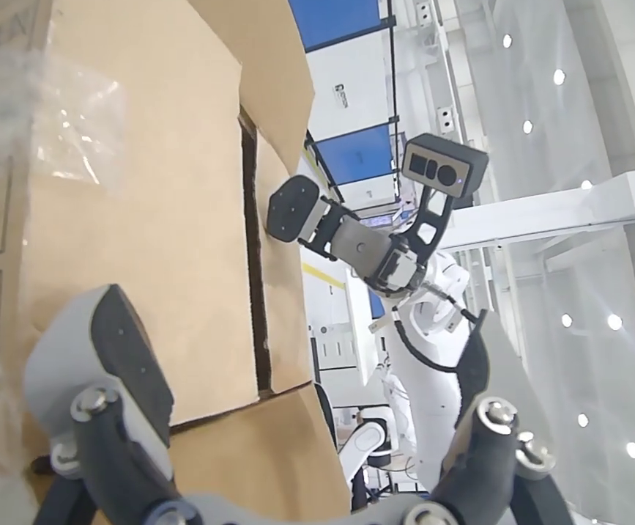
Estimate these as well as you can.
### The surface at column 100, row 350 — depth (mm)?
The camera is separated from the surface at column 100, row 350 by 82mm.

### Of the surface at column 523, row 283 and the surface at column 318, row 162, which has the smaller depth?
Weighing the surface at column 523, row 283 against the surface at column 318, row 162 for camera distance, the nearer is the surface at column 318, row 162.

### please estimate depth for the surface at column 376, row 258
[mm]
The surface at column 376, row 258 sits 313mm from the camera.

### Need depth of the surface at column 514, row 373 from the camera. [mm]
Judging by eye, the surface at column 514, row 373 is 93mm from the camera.

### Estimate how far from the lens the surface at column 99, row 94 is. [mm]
The range from the camera to the surface at column 99, row 94 is 140mm.

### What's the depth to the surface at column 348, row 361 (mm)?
The photo places the surface at column 348, row 361 at a depth of 2851mm.

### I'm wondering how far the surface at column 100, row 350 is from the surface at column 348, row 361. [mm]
A straight line from the surface at column 348, row 361 to the surface at column 100, row 350 would be 2898mm long.

